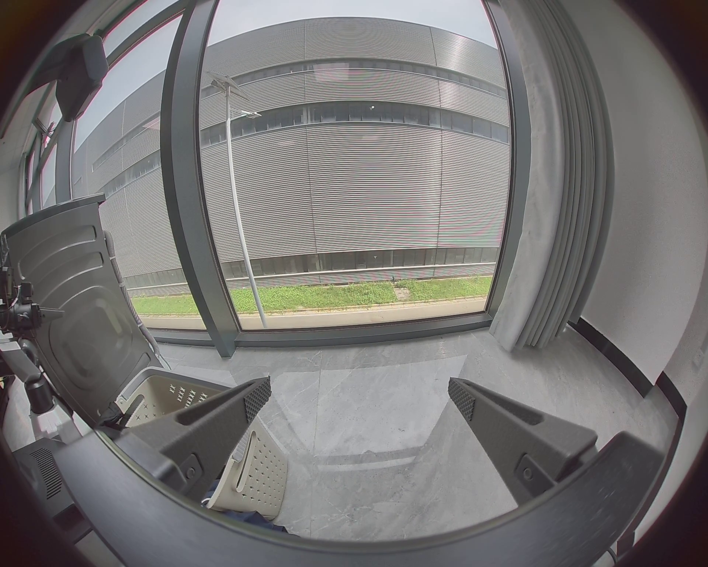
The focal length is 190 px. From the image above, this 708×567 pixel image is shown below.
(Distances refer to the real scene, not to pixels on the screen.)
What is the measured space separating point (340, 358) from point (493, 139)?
1.255m

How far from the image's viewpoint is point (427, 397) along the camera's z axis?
2.087ft

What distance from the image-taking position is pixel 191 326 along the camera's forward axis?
36.72 inches

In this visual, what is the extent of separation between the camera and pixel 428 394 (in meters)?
0.648

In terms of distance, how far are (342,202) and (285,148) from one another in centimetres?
31.3

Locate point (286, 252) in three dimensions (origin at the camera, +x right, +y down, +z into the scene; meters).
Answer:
(-0.298, -0.135, 0.807)

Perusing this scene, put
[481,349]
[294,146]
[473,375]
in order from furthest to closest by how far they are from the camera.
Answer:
[481,349]
[473,375]
[294,146]

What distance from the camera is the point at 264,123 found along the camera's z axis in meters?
0.566

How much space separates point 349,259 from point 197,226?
67.4cm

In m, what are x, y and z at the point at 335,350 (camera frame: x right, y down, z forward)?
(-0.095, 0.321, 0.898)

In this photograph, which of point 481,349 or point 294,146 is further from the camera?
point 481,349

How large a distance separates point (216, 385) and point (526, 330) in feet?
3.800

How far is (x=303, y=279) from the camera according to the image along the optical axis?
867 mm

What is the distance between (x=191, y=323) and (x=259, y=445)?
39.95 inches

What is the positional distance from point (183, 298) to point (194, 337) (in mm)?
232

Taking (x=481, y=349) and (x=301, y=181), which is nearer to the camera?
(x=301, y=181)

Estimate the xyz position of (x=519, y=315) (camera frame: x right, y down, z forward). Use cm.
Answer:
(72.8, 13.9, 68.4)

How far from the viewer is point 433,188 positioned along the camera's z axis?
2.398 feet

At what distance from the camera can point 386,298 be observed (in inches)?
37.25

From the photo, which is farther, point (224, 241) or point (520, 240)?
point (224, 241)

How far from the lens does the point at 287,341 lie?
905 mm

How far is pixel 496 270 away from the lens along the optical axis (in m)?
0.914

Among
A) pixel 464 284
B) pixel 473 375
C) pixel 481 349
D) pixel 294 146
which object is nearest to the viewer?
pixel 294 146
